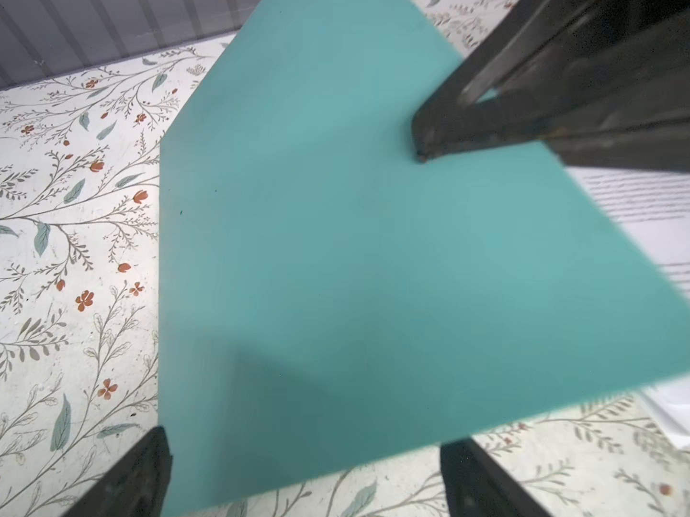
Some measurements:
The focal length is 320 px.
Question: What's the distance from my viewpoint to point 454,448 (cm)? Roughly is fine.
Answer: 9 cm

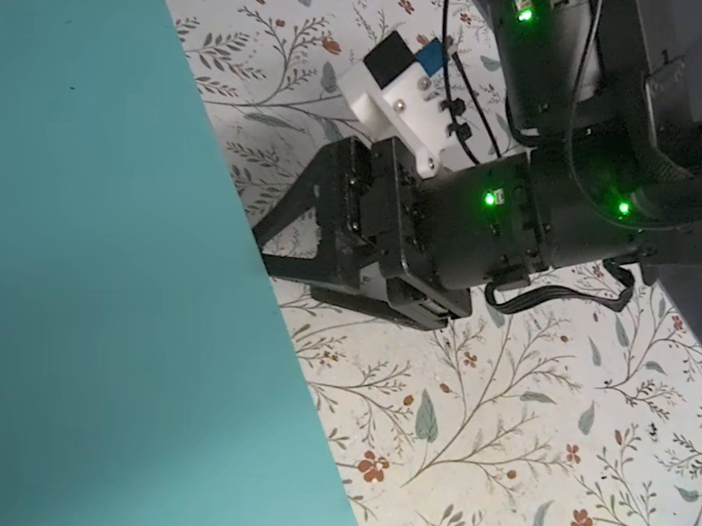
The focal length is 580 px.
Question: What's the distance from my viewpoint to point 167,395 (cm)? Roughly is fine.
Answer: 24 cm

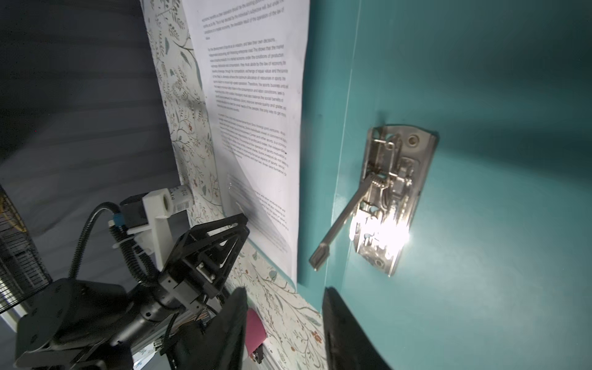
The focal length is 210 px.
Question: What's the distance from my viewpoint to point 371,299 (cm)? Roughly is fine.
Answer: 17 cm

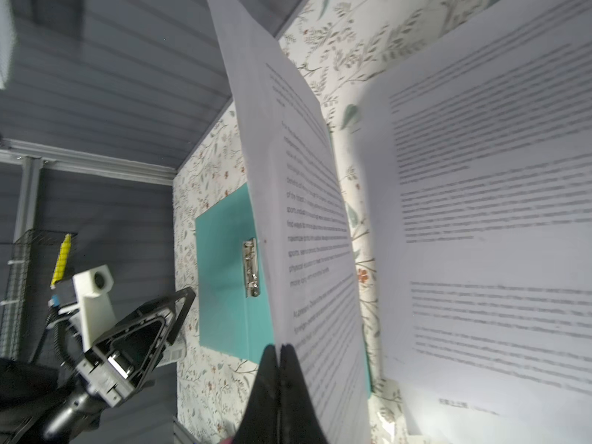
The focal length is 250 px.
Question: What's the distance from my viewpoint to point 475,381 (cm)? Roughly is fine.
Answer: 21 cm

